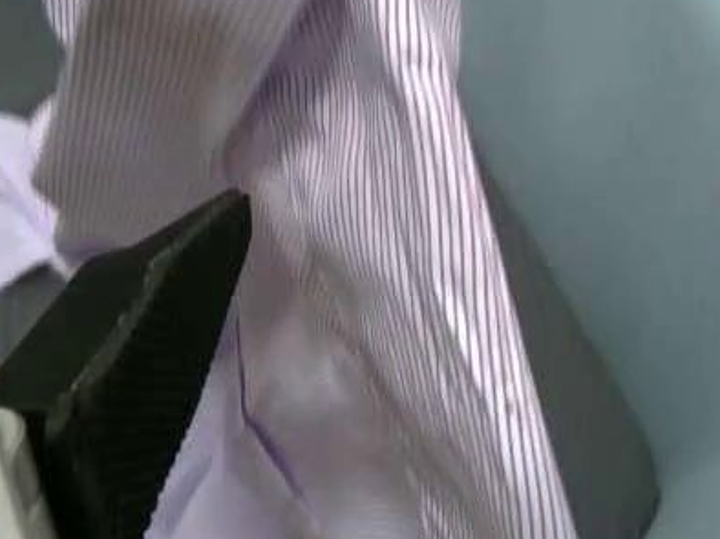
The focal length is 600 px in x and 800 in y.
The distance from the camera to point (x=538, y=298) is 80.7 cm.
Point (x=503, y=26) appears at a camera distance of 77.1 cm.
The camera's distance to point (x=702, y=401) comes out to 65.9 cm.
